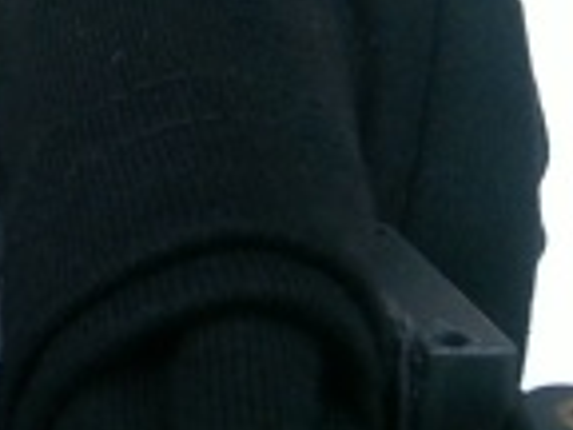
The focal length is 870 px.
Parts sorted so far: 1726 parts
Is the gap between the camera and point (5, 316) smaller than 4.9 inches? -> yep
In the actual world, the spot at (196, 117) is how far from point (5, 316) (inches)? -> 1.0 inches
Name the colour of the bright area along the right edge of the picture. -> White
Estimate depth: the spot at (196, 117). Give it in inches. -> 3.2 inches
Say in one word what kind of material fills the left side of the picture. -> Fabric
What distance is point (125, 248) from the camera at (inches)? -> 2.9 inches
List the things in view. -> Dark ribbed fabric, a dark block with a hole, a bright background
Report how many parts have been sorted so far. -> So far, 1726 parts have been sorted.
